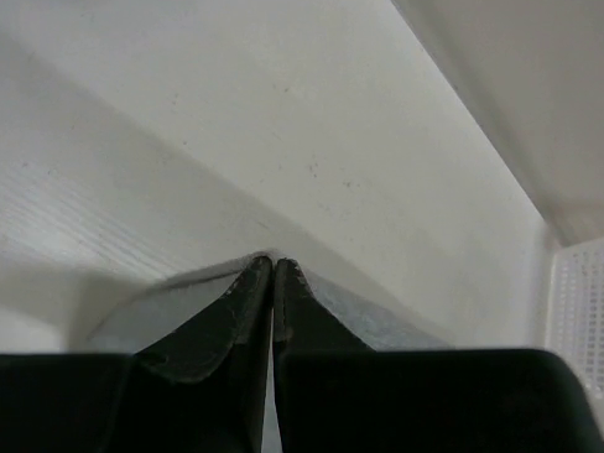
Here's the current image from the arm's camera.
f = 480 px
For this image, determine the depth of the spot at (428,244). 47.6 centimeters
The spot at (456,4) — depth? 46.8 centimeters
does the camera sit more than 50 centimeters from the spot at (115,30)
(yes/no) no
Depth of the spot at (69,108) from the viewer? 23.3 centimeters
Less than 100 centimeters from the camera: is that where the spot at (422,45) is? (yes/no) yes
